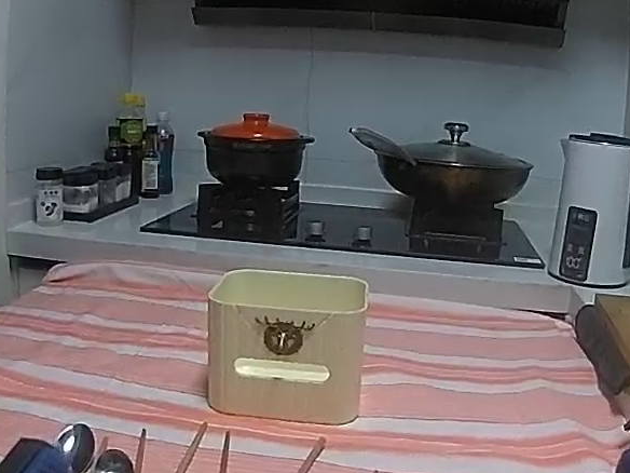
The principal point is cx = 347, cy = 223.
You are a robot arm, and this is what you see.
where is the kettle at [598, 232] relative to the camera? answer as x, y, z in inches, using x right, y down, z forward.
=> (16.7, -0.8, 40.2)
